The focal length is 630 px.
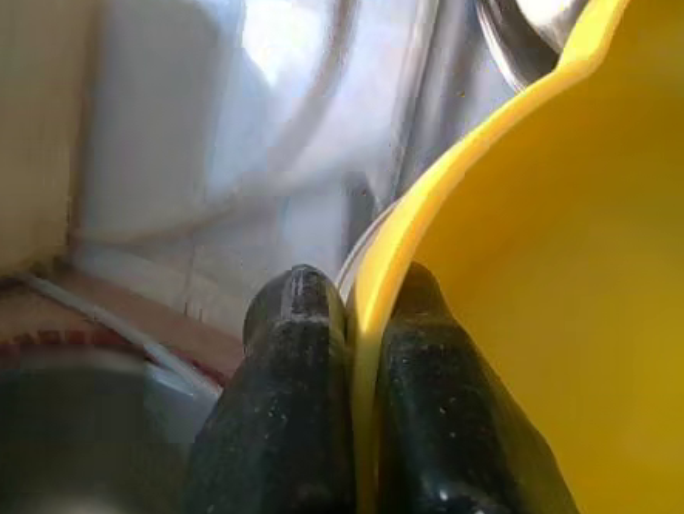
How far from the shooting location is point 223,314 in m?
0.506

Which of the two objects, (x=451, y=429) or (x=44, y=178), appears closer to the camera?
(x=451, y=429)

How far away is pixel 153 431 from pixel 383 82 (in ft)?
0.962

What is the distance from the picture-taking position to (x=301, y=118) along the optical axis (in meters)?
0.456

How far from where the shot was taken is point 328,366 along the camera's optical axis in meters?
0.067

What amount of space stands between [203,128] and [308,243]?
0.125 metres

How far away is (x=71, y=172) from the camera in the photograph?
510 millimetres

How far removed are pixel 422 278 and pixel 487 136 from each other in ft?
0.066

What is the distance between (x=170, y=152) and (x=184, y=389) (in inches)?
7.71

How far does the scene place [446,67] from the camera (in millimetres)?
411

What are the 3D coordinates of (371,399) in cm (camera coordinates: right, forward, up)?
(0.3, 7.4, -1.7)

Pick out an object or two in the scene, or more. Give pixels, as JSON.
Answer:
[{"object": "yellow bowl", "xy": [601, 361]}]

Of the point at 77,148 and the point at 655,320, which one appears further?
the point at 77,148

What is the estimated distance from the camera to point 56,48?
447mm

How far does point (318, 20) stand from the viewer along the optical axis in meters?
0.444

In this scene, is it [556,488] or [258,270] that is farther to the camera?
[258,270]

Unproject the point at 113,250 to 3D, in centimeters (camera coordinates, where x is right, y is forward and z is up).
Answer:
(-20.1, 53.4, 0.6)

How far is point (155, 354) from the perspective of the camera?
1.430ft
